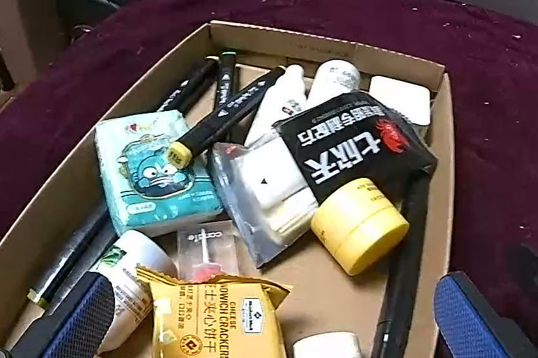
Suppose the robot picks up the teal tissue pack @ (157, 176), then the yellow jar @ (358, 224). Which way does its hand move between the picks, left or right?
right
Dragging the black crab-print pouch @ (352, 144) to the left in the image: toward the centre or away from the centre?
toward the centre
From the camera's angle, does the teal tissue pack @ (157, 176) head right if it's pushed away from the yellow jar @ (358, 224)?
no
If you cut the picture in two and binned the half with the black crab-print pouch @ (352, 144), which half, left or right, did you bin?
right
